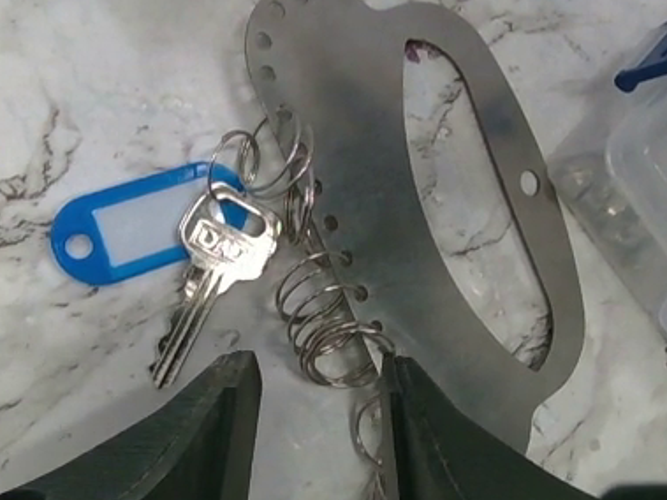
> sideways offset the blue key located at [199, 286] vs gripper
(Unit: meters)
Best guess: 0.031 m to the left.
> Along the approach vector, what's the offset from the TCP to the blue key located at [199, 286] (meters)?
Estimated 0.032 m.
